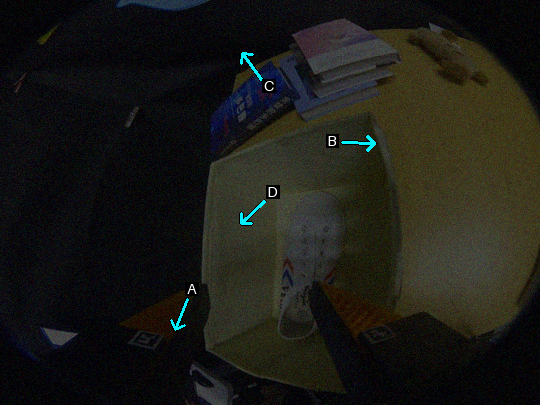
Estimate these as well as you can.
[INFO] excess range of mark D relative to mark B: 11cm
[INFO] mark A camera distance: 8cm
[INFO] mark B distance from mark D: 20cm
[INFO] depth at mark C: 55cm
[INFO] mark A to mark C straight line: 83cm
